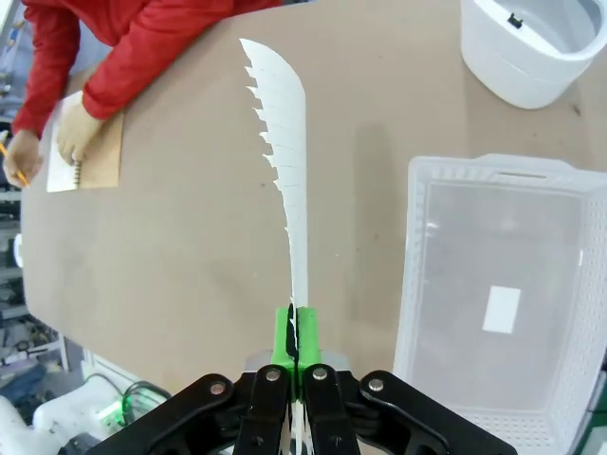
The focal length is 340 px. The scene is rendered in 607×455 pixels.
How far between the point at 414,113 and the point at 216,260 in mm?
310

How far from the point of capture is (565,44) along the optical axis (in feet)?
0.862

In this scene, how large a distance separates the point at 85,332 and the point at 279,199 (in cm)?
51.8

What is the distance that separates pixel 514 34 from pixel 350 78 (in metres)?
0.212

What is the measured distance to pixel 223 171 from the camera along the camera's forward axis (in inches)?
17.44

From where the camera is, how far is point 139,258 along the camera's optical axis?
1.677 feet

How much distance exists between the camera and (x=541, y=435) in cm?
26.9

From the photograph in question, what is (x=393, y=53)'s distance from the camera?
35.4cm

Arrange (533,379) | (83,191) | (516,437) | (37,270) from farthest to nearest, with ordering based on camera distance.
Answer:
(37,270) → (83,191) → (533,379) → (516,437)

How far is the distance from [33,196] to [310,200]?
0.723 m

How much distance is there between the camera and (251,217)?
430mm

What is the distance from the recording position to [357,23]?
1.199 feet

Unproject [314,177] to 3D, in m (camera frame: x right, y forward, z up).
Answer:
(0.012, 0.397, 0.066)

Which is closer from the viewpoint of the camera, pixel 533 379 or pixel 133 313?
pixel 533 379

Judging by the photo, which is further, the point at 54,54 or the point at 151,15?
the point at 54,54

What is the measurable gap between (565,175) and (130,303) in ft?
2.042

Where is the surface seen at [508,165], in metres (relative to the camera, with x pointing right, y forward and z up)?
(0.176, 0.256, 0.060)

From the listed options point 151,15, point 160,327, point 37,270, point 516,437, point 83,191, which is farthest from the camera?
point 37,270

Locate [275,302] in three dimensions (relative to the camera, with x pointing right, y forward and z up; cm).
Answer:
(-3.5, 42.4, -8.5)

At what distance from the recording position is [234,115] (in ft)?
1.419

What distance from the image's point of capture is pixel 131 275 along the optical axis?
522mm

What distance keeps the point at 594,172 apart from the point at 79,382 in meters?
2.778
